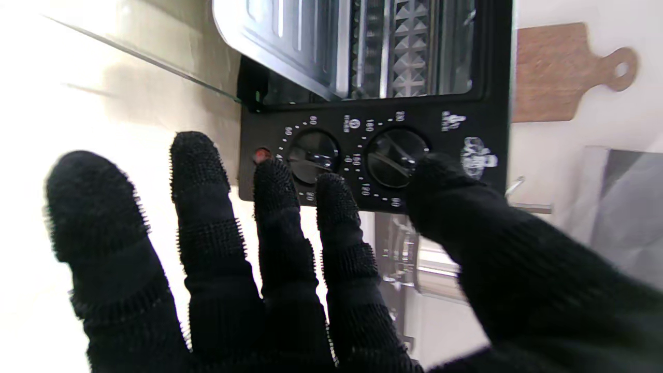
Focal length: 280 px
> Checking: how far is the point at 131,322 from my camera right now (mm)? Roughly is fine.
65mm
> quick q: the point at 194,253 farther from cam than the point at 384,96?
no
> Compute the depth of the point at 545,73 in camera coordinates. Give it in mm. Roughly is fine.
442mm
